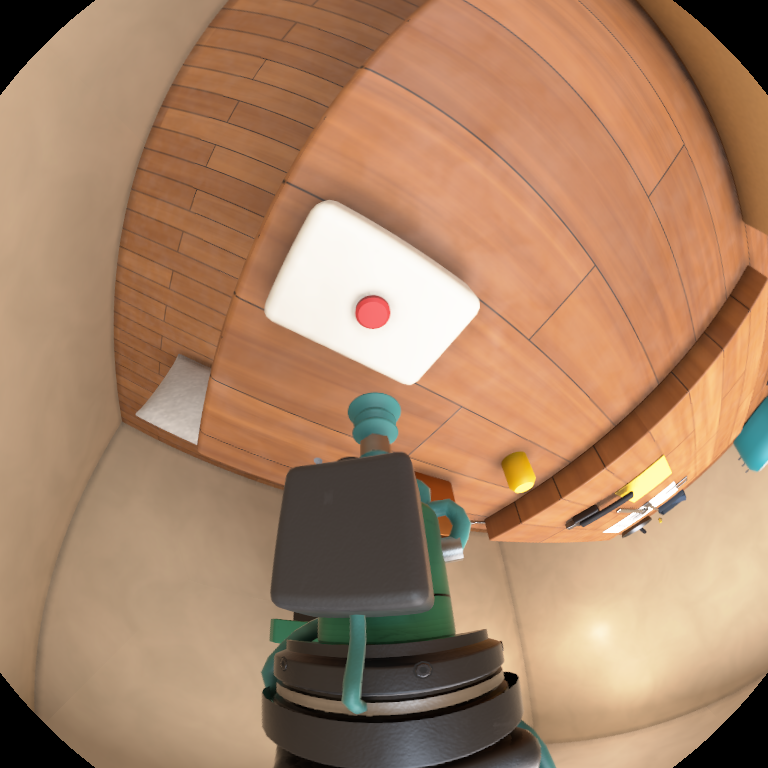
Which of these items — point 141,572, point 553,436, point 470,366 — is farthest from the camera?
point 141,572

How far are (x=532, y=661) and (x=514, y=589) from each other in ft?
2.581

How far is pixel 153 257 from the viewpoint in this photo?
764 millimetres

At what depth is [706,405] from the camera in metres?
0.281

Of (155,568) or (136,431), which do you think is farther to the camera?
(136,431)

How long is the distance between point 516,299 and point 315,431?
0.806 ft

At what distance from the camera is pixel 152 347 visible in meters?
1.006

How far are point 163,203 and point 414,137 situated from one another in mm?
1032

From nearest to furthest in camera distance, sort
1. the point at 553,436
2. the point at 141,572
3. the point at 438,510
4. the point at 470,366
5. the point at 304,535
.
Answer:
the point at 304,535 < the point at 438,510 < the point at 470,366 < the point at 553,436 < the point at 141,572

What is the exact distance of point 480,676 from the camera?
0.036 meters

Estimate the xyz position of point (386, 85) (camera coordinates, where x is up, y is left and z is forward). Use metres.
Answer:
(0.193, -0.002, 0.116)

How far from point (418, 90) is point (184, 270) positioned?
3.444 feet

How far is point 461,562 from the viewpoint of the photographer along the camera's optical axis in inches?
82.85

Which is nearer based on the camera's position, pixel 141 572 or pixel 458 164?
pixel 458 164

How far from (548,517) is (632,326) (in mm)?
370

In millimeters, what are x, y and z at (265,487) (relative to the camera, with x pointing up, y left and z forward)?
(-673, 770, 1693)

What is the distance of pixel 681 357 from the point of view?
273mm

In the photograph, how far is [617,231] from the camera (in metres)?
0.175

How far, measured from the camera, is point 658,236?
0.170 metres

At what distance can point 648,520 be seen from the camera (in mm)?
927

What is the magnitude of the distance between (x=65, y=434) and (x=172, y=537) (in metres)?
0.777

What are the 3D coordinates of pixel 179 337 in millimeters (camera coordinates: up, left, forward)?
(195, 857, 994)

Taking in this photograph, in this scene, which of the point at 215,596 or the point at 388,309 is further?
the point at 215,596
